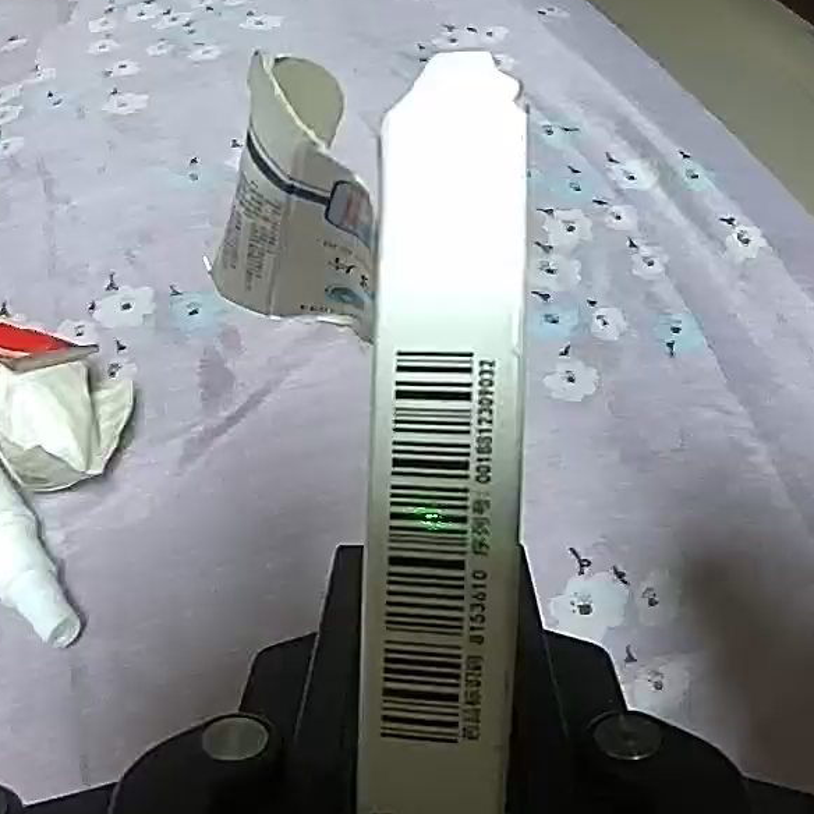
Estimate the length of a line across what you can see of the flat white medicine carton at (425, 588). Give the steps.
Actual span ≈ 1.4 cm
Edges: (362, 586), (518, 592)
Apparent span = √((518 − 362)² + (592 − 586)²) = 156 px
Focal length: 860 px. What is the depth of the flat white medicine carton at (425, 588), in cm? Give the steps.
Distance = focal length × actual span / apparent span = 860 × 1.4 / 156 = 7.7 cm
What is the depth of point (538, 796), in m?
0.075
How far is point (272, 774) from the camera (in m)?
0.075
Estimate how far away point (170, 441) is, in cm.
29.7
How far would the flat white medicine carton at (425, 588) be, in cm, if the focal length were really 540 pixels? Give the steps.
Distance = focal length × actual span / apparent span = 540 × 1.4 / 156 = 4.8 cm
